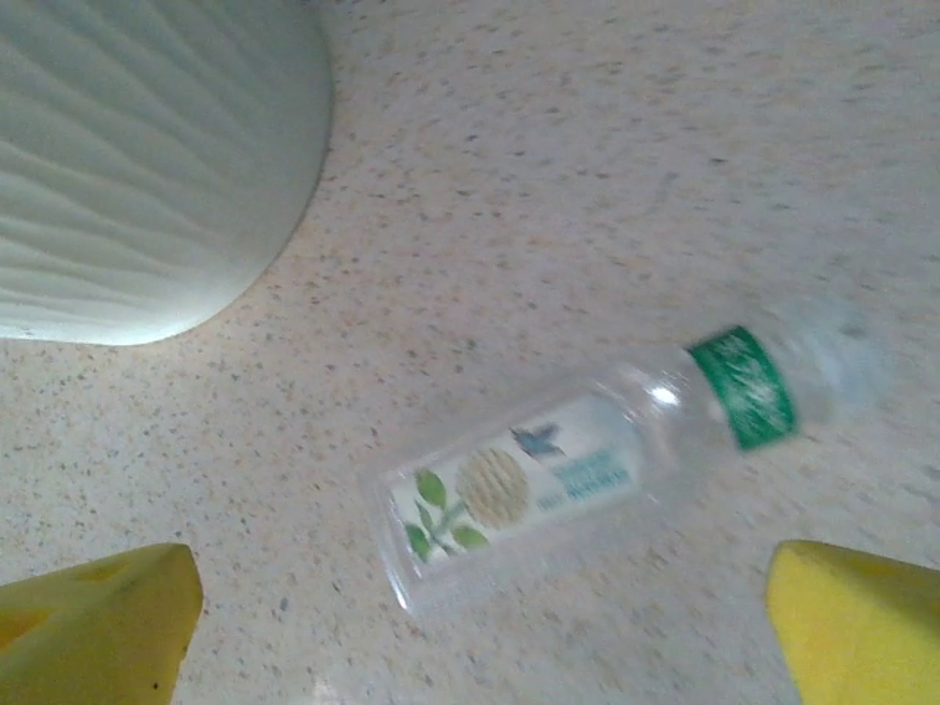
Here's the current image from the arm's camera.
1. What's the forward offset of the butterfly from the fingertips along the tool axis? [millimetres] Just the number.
74
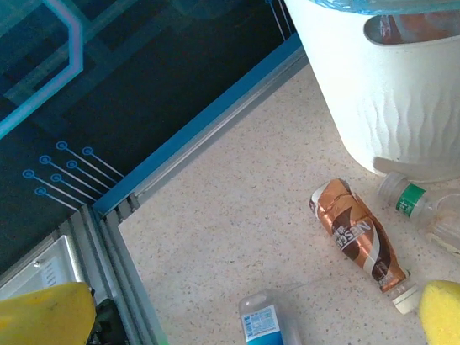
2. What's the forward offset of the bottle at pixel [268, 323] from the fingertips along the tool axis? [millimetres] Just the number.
181
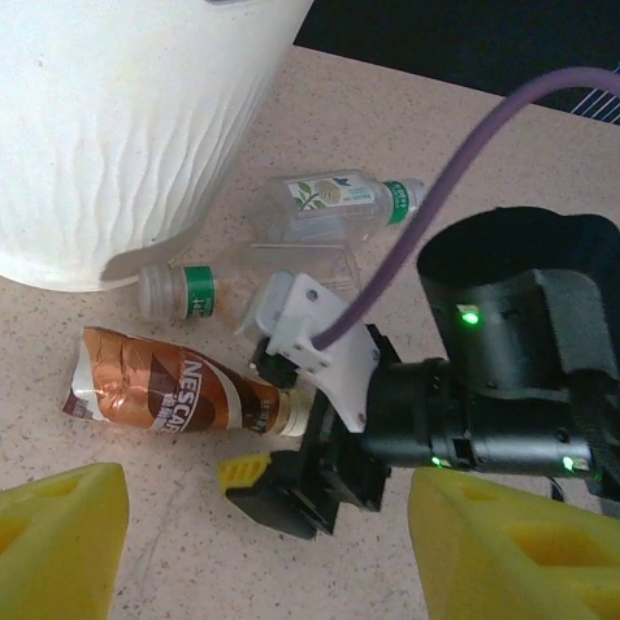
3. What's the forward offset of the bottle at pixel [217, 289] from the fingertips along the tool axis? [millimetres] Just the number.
253
